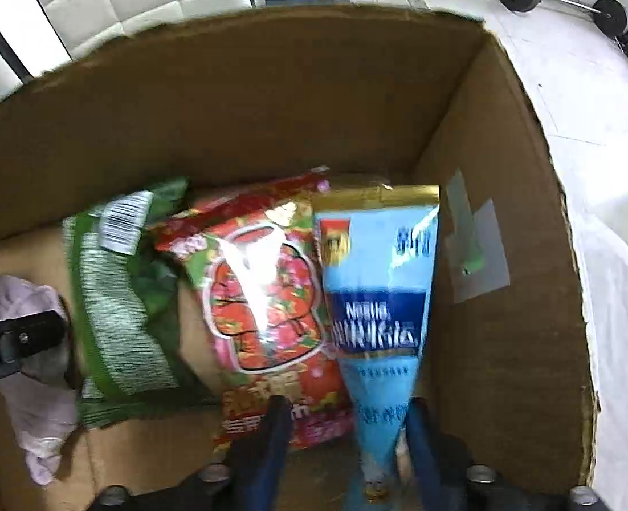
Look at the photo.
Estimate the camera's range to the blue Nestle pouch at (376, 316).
9.6cm.

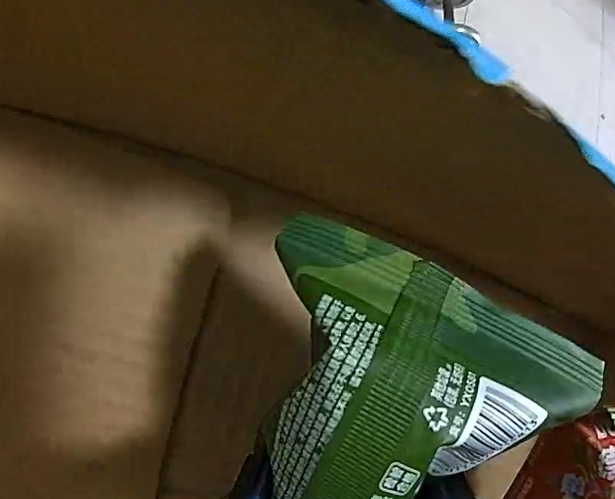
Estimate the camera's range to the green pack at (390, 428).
8.5cm.

